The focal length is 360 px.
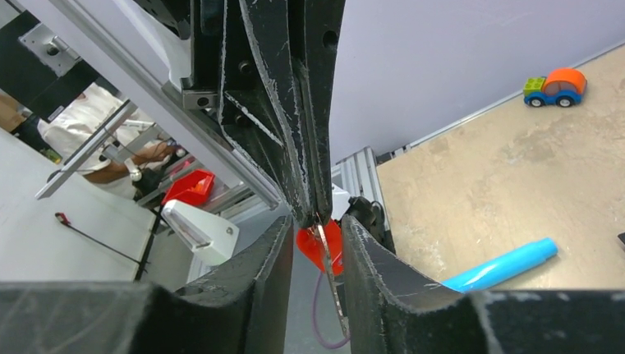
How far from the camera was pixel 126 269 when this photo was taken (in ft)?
9.078

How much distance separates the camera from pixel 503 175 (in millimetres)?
640

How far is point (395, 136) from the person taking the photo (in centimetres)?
87.9

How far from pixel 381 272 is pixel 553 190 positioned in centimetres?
61.3

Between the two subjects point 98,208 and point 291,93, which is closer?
point 291,93

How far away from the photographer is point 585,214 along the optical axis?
518 millimetres

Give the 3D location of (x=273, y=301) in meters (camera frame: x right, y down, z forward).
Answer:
(-0.009, 0.030, 0.085)

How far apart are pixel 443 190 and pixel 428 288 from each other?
668mm

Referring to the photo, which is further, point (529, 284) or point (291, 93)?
point (529, 284)

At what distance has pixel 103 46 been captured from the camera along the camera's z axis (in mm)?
672

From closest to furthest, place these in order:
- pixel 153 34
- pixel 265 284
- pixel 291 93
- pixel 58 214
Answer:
1. pixel 265 284
2. pixel 291 93
3. pixel 153 34
4. pixel 58 214

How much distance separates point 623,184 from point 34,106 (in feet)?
4.337

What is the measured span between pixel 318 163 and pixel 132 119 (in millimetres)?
1194

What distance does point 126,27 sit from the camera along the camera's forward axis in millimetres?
729

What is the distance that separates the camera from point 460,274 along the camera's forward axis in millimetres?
534

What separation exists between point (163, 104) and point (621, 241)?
0.823 meters

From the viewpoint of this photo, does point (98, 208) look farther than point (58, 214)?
Yes

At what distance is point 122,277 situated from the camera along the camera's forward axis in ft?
8.880

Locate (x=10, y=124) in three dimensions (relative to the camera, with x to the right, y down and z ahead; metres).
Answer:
(-2.088, -0.363, 2.465)

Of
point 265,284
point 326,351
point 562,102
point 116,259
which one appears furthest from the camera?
point 116,259

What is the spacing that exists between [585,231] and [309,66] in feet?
1.784

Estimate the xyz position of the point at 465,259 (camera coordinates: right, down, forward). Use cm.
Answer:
(25.2, 13.5, 58.2)

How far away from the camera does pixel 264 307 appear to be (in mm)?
74
